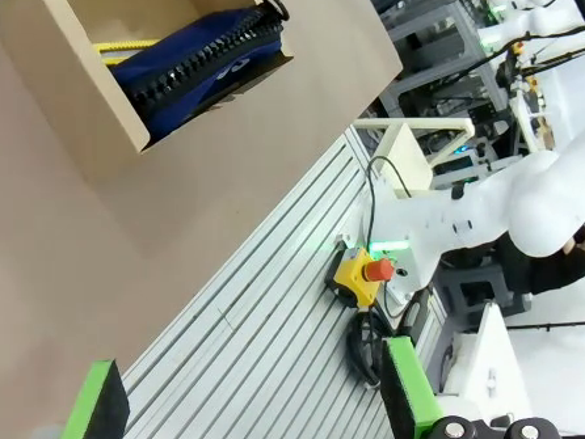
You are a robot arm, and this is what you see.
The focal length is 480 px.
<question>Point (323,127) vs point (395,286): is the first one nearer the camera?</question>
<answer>yes</answer>
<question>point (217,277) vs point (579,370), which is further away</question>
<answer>I'd go with point (579,370).</answer>
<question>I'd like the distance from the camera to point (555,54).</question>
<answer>It's 232.0 cm away.</answer>
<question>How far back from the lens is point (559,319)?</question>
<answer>I'd say 258.0 cm.</answer>
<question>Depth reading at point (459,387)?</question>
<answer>Close to 95.4 cm.</answer>
